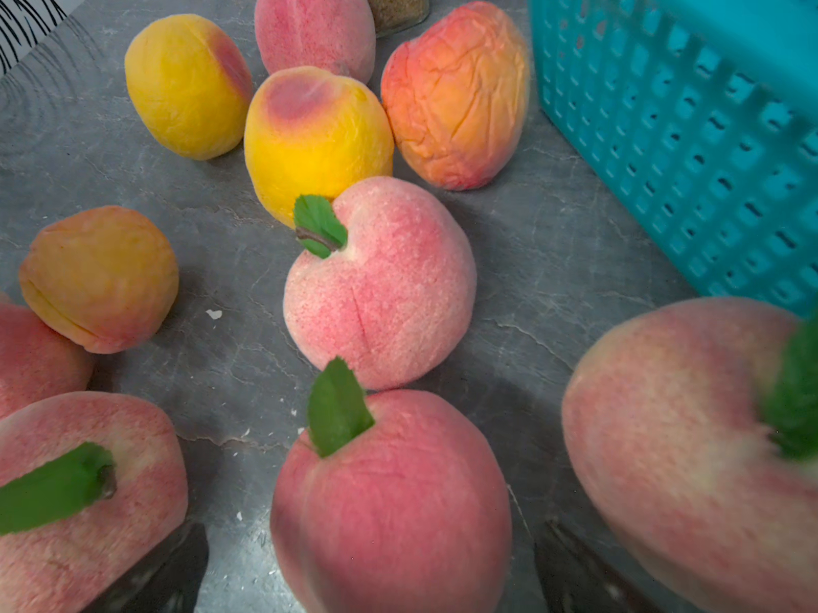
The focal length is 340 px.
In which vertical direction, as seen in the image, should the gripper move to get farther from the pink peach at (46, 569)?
up

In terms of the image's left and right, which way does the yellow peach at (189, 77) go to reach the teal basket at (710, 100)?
right

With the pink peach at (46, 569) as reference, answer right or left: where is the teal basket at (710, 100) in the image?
right

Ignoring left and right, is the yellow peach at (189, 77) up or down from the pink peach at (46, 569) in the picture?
up

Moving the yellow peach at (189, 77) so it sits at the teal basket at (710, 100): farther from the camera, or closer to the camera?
closer

